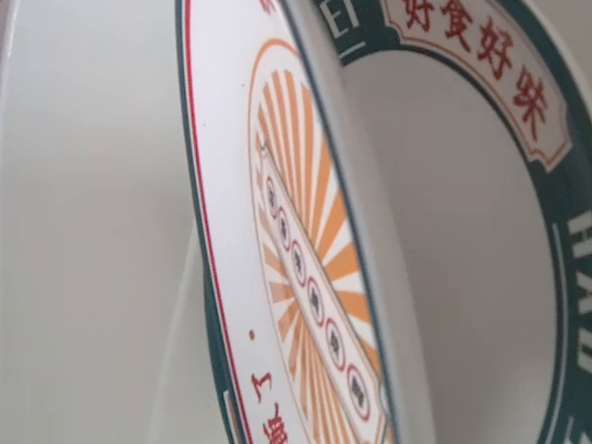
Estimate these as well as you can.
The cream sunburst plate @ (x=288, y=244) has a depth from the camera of 17.1 cm.
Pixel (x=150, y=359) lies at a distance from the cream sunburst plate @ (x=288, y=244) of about 10.6 cm.
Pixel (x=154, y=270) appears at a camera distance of 25.7 cm.
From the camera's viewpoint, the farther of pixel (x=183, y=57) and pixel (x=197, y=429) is pixel (x=197, y=429).
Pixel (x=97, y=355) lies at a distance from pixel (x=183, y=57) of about 11.0 cm.
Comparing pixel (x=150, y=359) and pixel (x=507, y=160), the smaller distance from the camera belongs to pixel (x=507, y=160).
